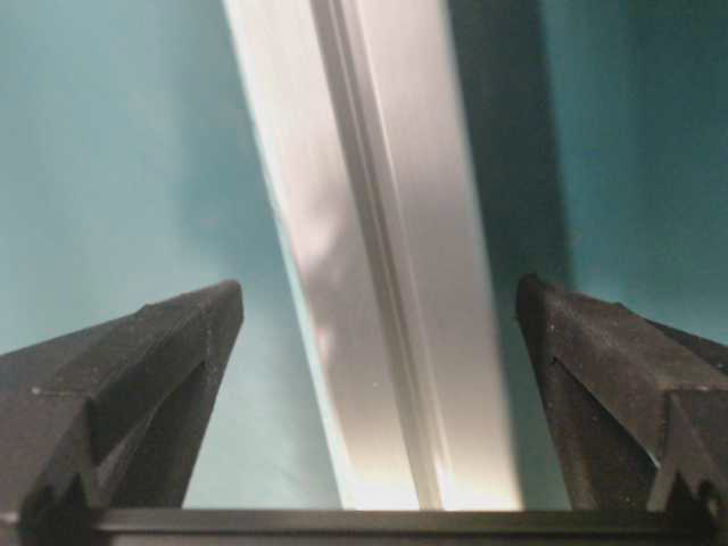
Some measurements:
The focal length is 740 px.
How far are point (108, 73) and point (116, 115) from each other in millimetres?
My estimate is 9 millimeters.
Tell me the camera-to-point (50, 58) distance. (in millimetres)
The camera is 158 millimeters from point (50, 58).
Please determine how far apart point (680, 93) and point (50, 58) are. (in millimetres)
My estimate is 133 millimeters.
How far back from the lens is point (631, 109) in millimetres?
Estimated at 154 millimeters.
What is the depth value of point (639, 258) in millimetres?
Point (639, 258) sits about 165 millimeters away.
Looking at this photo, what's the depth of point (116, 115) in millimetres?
The depth is 162 millimeters.
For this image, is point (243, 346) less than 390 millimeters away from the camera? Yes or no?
Yes
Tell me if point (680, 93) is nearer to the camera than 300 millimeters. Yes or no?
Yes
